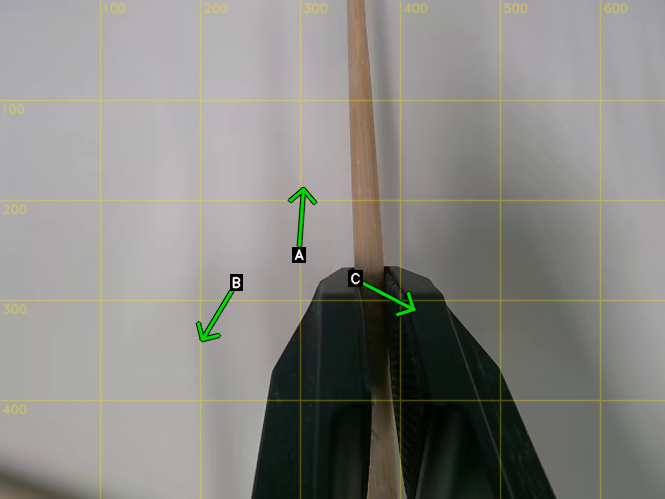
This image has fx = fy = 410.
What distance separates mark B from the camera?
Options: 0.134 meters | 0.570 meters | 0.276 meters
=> 0.134 meters
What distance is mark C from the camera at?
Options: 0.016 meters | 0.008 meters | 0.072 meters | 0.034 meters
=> 0.072 meters
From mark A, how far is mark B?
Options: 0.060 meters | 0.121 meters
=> 0.060 meters
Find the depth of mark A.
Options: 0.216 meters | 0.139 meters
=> 0.139 meters
